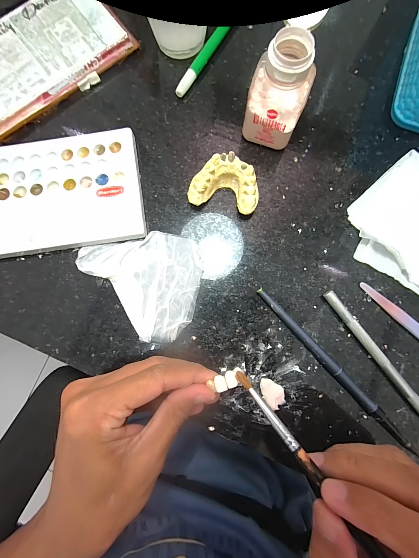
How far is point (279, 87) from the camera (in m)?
0.17
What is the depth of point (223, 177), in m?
0.18
